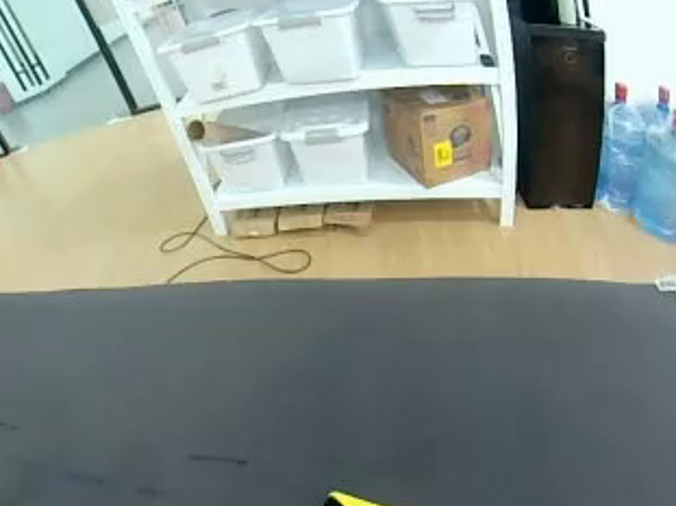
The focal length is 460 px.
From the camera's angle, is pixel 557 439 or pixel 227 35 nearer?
pixel 557 439

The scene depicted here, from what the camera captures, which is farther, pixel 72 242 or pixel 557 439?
pixel 72 242

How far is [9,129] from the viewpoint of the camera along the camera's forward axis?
3.46 m

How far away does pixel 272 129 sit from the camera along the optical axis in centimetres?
159.6

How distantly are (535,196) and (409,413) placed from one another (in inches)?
58.45

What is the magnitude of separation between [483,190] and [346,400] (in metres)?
1.34

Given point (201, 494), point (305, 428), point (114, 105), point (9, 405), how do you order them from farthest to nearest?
1. point (114, 105)
2. point (9, 405)
3. point (305, 428)
4. point (201, 494)

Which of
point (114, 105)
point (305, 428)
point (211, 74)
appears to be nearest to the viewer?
point (305, 428)

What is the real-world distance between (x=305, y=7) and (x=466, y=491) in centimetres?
136.9

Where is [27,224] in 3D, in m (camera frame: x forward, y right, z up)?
(2.292, -1.806, 0.238)

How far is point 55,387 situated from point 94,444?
0.09m

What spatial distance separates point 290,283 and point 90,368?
0.657 ft

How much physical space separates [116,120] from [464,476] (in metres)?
3.86

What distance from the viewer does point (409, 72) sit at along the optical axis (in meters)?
1.32

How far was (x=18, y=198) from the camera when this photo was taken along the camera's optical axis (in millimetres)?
2656

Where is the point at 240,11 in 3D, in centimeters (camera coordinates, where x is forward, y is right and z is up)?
(145.8, -26.6, 86.6)

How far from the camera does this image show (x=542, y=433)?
282mm

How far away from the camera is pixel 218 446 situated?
0.964 feet

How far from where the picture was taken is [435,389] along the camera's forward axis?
31.7 centimetres

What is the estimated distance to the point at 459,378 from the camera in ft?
1.06

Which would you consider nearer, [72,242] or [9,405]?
[9,405]

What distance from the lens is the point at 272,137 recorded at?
155.7 centimetres

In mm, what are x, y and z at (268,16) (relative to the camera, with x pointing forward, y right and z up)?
(1277, -149, 730)
